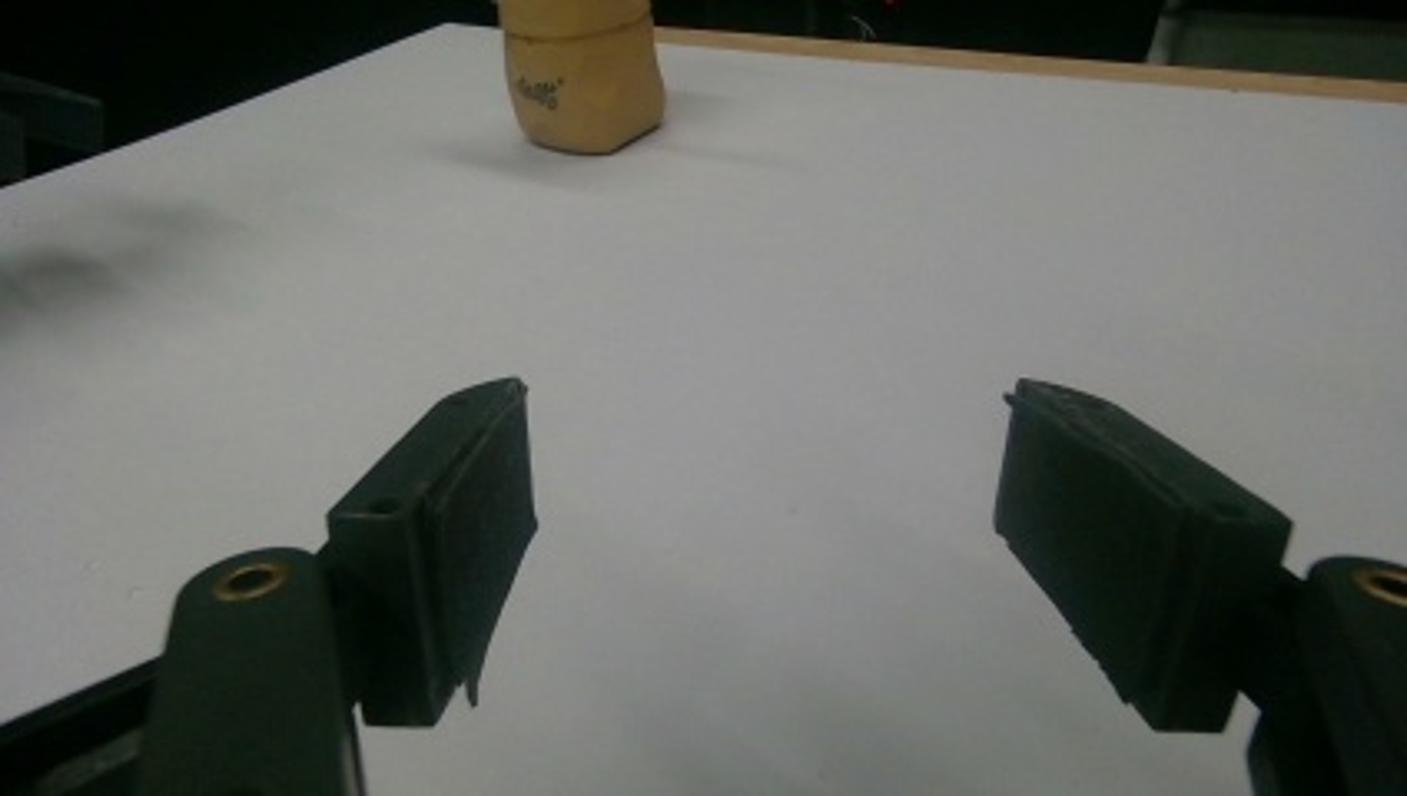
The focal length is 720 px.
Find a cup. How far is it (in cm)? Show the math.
Position in the image: (582, 77)
Opposite edges: (509, 77), (662, 77)
Span in the image = 662 − 509 = 153 px
Real span ≈ 7.8 cm
Depth = focal length × real span / span in the image = 720 × 7.8 / 153 = 36.7 cm
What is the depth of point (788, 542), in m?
0.177
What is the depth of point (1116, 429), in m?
0.085
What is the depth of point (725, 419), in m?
0.214
